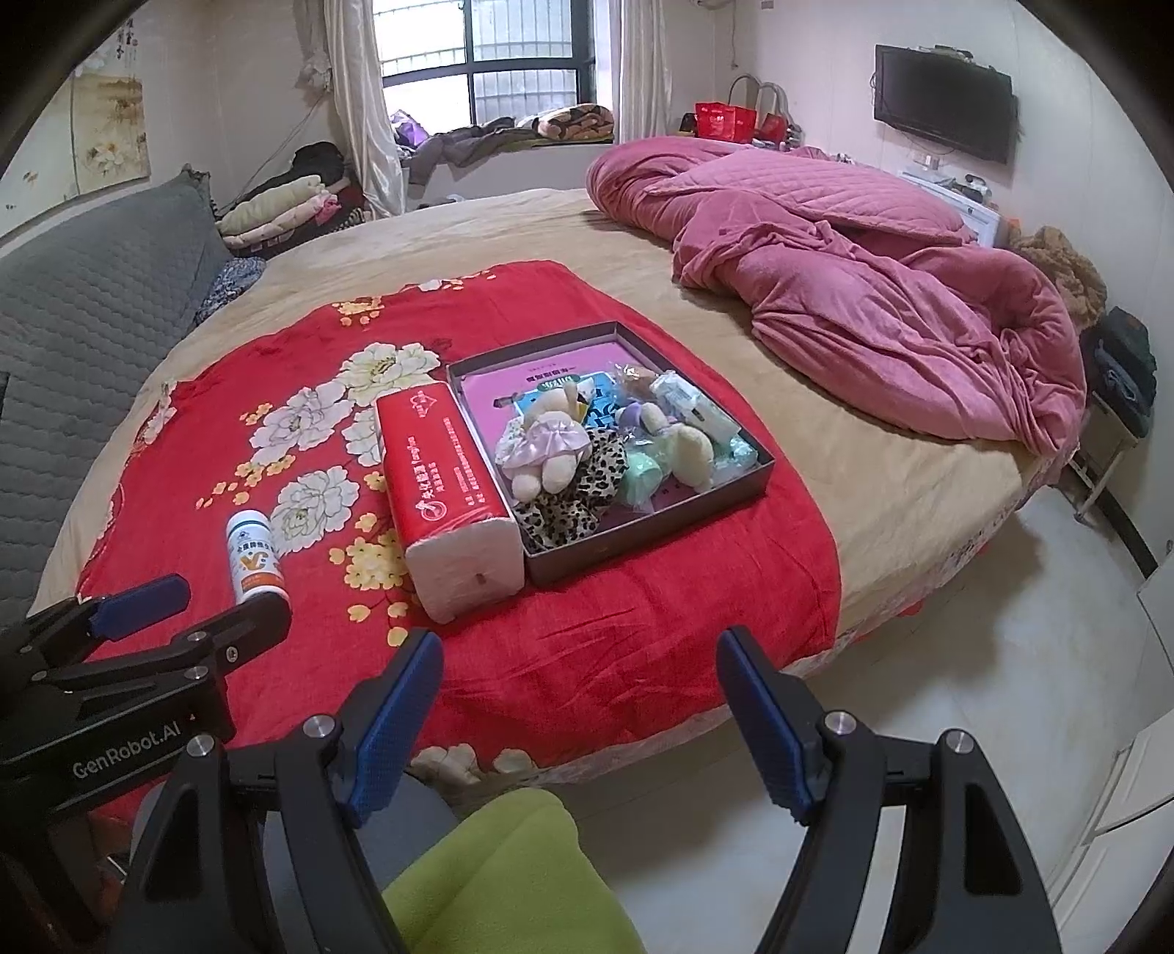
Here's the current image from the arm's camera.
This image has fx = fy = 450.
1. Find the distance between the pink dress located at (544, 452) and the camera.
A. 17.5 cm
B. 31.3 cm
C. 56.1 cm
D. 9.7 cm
B
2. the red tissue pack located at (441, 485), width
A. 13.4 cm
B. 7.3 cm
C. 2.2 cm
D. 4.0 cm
B
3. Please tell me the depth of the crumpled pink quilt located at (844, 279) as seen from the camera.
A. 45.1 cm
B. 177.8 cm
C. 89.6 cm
A
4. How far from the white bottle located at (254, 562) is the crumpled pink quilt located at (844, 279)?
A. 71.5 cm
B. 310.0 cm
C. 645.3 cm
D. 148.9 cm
A
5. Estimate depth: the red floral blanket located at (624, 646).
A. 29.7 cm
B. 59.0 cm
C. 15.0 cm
A
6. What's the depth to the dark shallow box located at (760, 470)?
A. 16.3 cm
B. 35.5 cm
B
